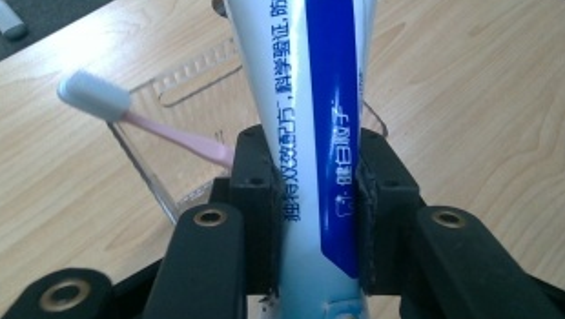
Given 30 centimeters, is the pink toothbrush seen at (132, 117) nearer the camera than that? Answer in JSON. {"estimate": true}
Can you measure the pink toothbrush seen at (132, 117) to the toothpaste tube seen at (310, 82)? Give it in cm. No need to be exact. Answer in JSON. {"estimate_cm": 12}
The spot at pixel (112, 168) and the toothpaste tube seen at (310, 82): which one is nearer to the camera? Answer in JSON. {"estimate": "toothpaste tube seen at (310, 82)"}
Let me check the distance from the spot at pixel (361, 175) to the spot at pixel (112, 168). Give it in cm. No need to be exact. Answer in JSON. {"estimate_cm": 26}
